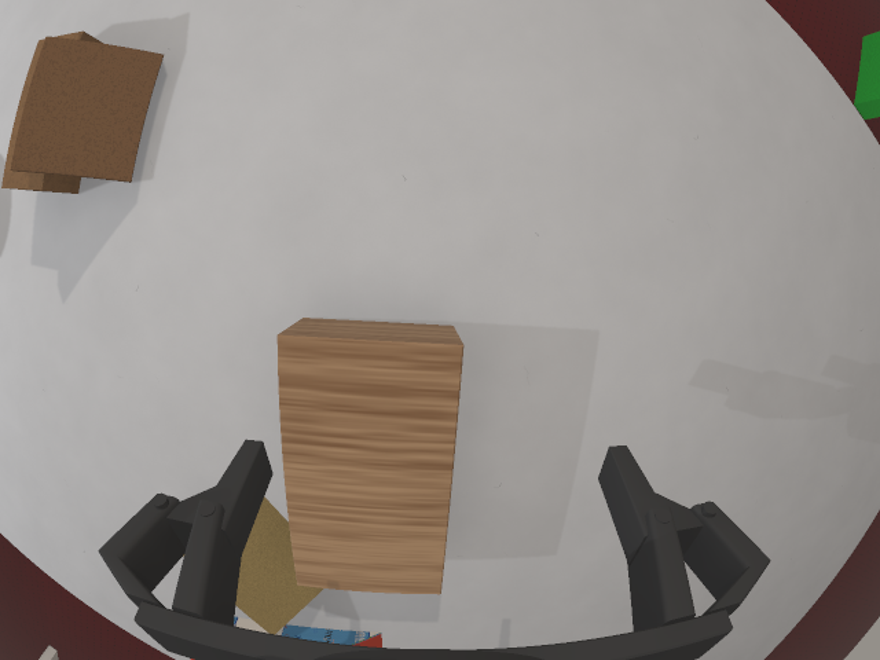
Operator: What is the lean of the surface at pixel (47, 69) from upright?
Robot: 52°
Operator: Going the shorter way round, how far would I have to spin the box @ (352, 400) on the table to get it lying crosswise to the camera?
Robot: 86°
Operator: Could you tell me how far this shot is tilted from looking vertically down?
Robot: 11°
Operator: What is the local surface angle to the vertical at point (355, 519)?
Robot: 90°
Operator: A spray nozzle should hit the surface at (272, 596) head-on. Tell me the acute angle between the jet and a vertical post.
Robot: 34°
